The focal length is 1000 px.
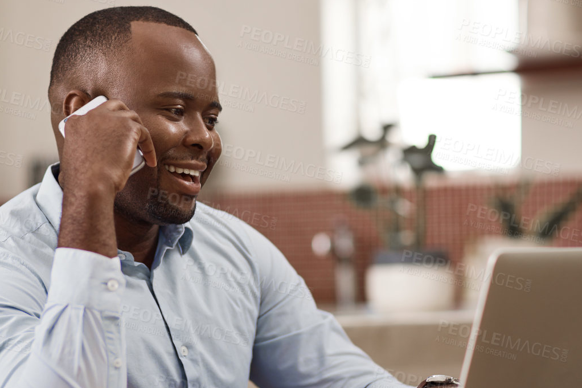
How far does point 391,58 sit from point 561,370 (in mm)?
2556

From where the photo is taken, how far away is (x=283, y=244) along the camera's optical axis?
11.8 ft

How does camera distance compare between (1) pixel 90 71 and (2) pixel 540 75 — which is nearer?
(1) pixel 90 71

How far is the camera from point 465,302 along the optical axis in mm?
3132

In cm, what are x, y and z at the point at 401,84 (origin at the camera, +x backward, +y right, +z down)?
(-353, 38, -38)

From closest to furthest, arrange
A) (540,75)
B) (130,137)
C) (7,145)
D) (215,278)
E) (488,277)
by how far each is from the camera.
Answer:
(488,277), (130,137), (215,278), (540,75), (7,145)

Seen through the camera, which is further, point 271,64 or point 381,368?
point 271,64

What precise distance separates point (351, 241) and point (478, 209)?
425 mm

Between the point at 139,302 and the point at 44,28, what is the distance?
2.86m

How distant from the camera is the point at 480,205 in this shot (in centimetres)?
332

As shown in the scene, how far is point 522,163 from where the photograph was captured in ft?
10.7

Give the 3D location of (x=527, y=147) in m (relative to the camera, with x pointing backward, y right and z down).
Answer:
(-3.26, 0.75, -0.15)

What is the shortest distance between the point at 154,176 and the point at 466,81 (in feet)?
6.84

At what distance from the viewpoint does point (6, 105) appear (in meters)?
4.20

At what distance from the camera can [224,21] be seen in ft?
12.0

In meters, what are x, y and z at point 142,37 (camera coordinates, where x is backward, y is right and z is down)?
(-1.50, -0.22, -0.24)

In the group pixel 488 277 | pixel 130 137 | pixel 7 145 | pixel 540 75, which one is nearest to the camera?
pixel 488 277

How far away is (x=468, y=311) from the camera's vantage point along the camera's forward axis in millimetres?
2857

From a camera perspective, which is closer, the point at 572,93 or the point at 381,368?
the point at 381,368

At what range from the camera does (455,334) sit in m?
2.58

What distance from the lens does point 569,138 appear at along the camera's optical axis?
324 cm

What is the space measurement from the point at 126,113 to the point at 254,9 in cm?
234

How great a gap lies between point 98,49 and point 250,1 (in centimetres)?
217
